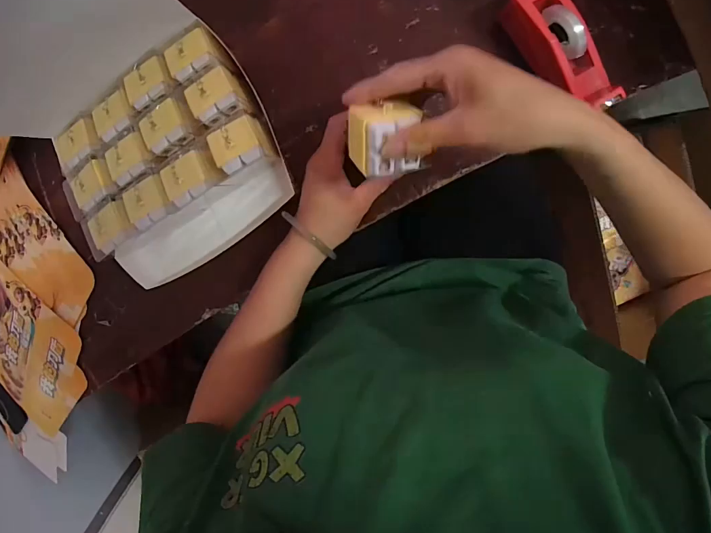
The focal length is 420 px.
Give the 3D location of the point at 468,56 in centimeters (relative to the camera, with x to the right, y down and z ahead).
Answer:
(6.5, -13.0, 22.6)

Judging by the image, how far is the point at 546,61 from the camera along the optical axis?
1.133ft

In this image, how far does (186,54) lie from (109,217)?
16.9cm

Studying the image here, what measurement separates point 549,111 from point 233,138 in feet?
0.84

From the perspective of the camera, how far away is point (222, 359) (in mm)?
388

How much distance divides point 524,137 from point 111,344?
21.30 inches

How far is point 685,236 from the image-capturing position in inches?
9.48

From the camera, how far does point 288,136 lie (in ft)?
1.37

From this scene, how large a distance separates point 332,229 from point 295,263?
0.05m

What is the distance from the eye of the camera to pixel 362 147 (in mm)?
276

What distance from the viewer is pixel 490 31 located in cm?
39.1

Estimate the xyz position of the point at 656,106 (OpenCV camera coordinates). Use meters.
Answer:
(0.859, -0.485, 0.918)

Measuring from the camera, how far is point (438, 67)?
0.767ft

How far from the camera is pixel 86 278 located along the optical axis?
464 millimetres

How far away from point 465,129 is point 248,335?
26.9 cm

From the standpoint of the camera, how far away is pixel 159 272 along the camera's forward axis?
16.89 inches

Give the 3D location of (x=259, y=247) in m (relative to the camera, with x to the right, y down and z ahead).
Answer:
(-0.100, -0.020, 0.425)

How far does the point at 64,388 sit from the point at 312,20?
0.59 meters
